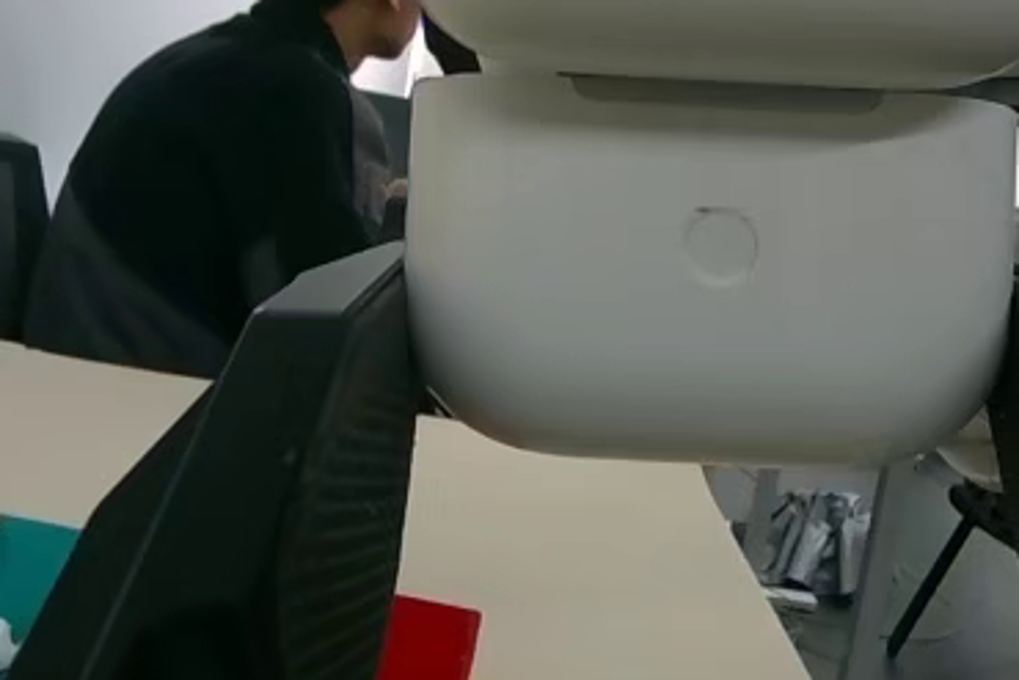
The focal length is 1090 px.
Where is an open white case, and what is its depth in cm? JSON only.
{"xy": [717, 262], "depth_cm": 8.7}
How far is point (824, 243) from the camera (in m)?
0.086
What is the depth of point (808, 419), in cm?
8.7
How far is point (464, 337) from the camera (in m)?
0.088
